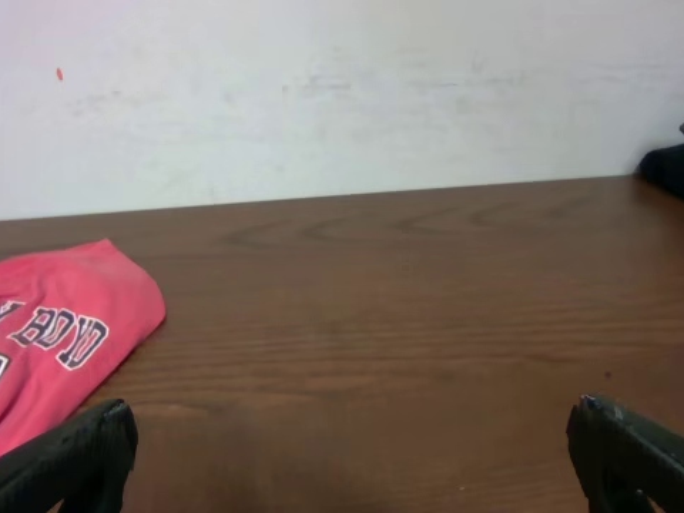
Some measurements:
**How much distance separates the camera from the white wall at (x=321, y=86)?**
55.9 cm

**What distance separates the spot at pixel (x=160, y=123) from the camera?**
55.5 cm

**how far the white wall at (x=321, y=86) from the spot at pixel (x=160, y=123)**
19.7 cm

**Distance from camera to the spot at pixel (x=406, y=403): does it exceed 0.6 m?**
no

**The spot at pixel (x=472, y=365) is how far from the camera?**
34.9 cm

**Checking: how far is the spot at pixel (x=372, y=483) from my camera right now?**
26.8 cm

